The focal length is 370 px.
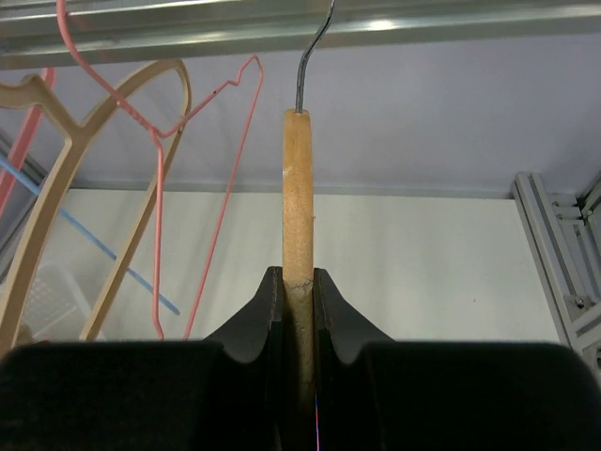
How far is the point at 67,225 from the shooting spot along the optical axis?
802 mm

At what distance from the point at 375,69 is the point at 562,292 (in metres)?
0.44

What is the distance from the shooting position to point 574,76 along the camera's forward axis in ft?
1.69

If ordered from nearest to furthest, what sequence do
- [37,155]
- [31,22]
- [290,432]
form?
[290,432] → [31,22] → [37,155]

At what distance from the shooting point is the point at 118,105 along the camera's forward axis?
34.4 cm

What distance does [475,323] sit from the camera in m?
0.58

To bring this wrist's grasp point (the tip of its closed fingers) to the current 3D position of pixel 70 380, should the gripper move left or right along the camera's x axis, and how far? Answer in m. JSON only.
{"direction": "left", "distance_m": 0.019}

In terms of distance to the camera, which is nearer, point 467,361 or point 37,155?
point 467,361

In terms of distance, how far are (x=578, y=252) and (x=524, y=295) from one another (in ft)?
0.46

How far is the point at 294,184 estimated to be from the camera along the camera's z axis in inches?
5.01

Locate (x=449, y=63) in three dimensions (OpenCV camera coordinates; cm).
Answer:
(20.8, -23.8, 52.2)

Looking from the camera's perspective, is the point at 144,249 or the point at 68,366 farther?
the point at 144,249

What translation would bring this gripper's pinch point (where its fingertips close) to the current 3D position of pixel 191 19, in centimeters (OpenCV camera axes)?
(-5.8, -12.9, 4.2)

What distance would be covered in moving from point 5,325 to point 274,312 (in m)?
0.23

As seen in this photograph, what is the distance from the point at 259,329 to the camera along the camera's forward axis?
86mm

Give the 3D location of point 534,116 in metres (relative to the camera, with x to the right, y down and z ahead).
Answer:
(0.364, -0.179, 0.575)

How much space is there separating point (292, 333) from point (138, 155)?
2.556 ft

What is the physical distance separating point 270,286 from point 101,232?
780mm

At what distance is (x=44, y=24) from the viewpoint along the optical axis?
0.669 feet

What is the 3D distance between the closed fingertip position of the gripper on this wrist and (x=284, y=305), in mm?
37

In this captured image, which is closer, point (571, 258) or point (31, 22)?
point (31, 22)

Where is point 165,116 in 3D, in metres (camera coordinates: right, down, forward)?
(-0.257, -0.211, 0.680)

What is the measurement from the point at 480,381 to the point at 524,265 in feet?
2.26

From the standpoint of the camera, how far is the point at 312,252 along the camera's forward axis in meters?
0.13

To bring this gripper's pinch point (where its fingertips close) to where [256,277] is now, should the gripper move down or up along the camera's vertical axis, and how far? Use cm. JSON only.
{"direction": "down", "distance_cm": 6.8}

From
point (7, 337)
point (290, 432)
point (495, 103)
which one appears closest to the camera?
point (290, 432)

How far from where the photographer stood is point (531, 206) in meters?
0.64
